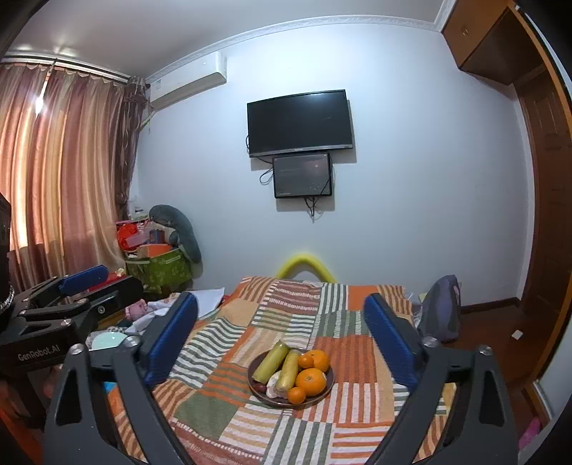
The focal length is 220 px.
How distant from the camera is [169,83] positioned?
150.6 centimetres

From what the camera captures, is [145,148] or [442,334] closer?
[442,334]

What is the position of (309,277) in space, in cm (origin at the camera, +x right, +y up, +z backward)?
(22.1, -29.2, -160.0)

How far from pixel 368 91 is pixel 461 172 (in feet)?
2.964

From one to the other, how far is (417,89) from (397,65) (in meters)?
0.251

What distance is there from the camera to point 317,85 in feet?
4.379

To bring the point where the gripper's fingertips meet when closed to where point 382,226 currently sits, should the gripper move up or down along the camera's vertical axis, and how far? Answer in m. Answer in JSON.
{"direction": "up", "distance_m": 0.109}

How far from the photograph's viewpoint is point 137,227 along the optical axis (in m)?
1.720

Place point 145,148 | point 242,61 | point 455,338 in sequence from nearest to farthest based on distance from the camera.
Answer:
point 455,338 → point 242,61 → point 145,148

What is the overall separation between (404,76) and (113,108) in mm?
2598

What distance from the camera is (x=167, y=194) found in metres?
1.855

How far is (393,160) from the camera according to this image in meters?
1.301

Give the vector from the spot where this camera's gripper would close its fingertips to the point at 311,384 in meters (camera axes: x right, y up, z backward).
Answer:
(0.062, -0.254, -0.234)

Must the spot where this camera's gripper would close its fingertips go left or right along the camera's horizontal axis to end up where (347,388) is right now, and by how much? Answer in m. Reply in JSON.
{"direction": "right", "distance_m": 0.145}

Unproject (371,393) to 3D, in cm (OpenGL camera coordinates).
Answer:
(19.3, -32.8, -34.9)

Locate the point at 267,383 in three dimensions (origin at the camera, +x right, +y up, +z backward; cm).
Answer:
(-2.6, -31.2, -39.8)

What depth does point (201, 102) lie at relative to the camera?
161.0cm

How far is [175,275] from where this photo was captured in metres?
1.658

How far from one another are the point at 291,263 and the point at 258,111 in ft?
3.739

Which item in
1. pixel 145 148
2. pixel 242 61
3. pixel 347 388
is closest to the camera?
pixel 347 388

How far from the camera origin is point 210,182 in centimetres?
171.1

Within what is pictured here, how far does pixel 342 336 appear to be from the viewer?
574 mm

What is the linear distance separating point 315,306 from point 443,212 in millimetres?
1224

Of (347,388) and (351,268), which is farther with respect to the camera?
(351,268)

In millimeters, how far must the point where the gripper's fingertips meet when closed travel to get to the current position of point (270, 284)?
757

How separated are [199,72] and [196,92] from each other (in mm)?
228

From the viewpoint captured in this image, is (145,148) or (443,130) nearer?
(443,130)
